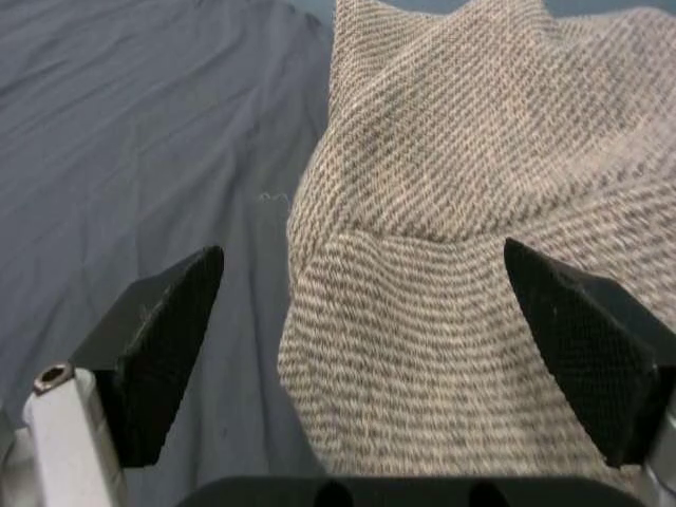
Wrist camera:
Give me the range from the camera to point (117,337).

8.0 centimeters

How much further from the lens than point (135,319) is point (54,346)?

14.2 centimeters

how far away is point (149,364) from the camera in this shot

8.2 centimeters

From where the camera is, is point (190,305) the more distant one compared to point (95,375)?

yes

